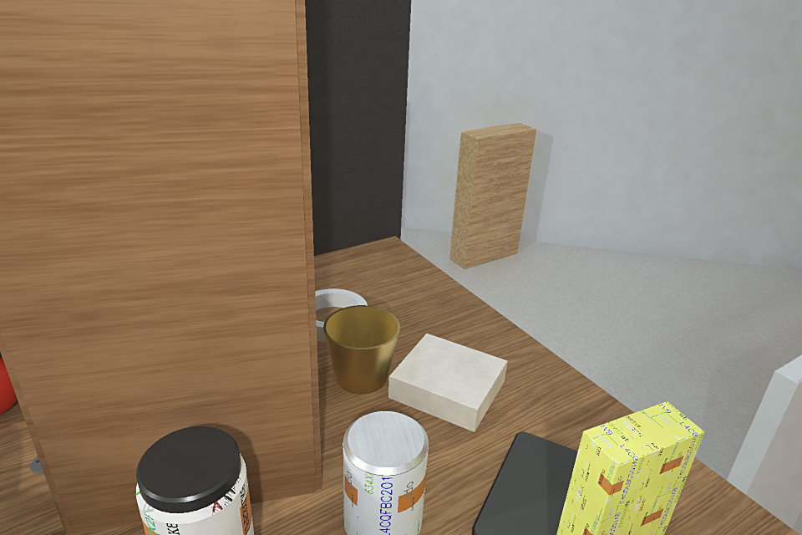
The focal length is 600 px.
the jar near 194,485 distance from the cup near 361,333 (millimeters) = 362
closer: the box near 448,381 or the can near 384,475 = can
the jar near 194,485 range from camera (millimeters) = 419
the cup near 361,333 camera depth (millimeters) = 762
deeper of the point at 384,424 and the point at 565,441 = point at 565,441
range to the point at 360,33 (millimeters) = 892
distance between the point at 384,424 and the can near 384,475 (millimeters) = 53
